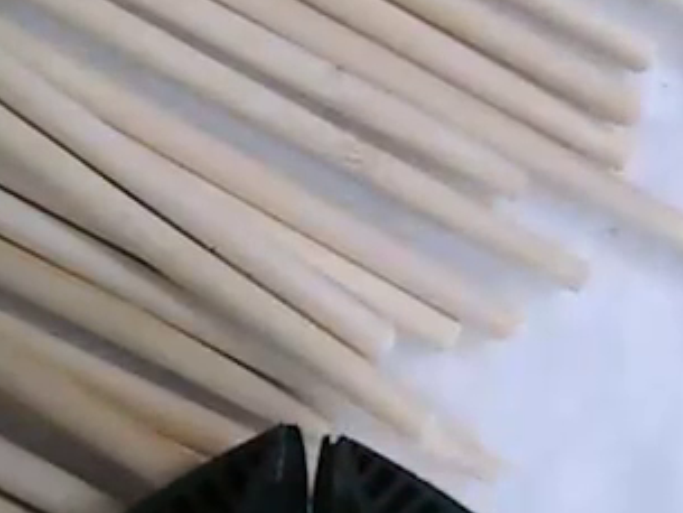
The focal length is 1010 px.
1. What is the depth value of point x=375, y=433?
Looks like 14.3 cm.
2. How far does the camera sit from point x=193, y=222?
The depth is 14.1 cm.
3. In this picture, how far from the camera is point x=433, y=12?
Maybe 15.1 cm.
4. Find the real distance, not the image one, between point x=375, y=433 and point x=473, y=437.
Just about 1.4 cm.
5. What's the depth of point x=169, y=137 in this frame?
That's 14.3 cm.
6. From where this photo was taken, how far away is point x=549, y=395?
The camera is 14.9 cm from point x=549, y=395.
